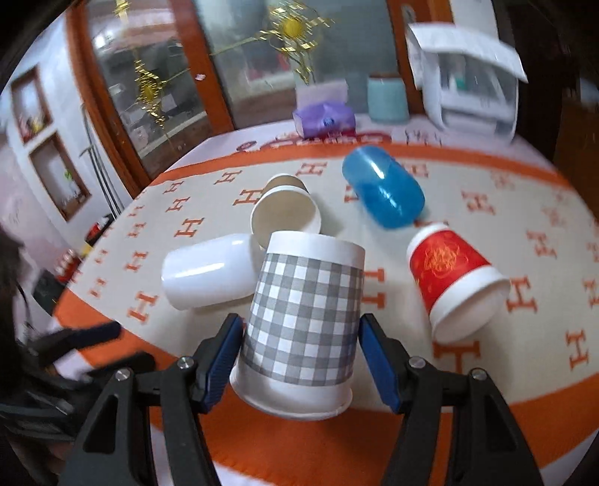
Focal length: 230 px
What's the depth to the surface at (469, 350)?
Close to 13.7 centimeters.
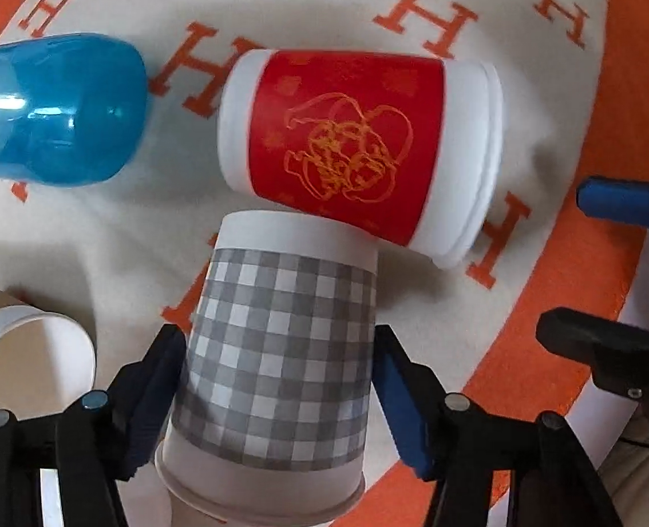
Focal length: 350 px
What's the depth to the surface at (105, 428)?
Close to 6.6 centimeters.
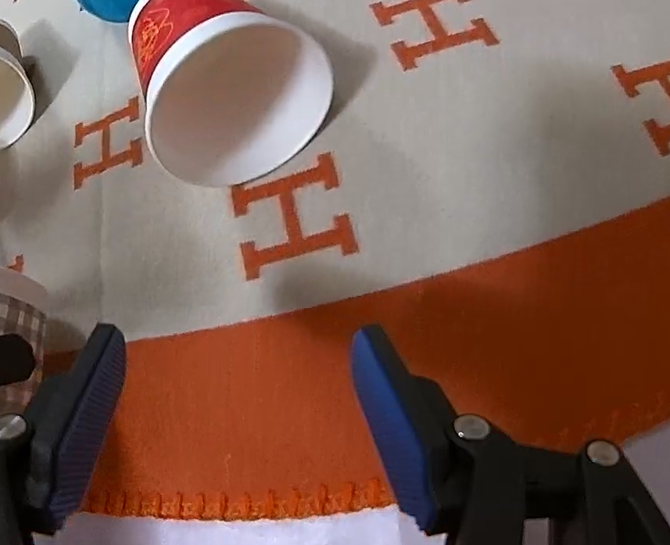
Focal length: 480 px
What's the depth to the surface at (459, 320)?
Close to 16.2 centimeters.
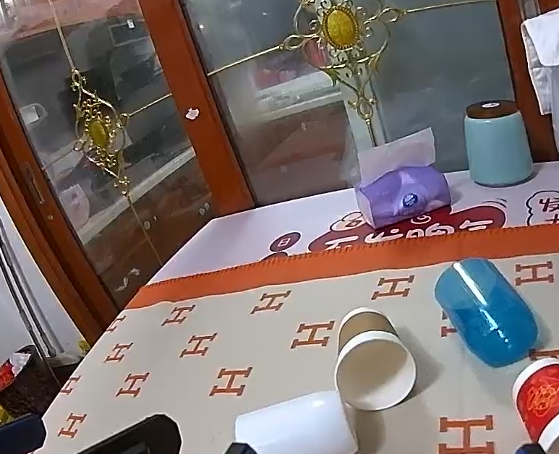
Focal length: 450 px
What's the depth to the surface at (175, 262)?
Close to 90.3 centimeters.
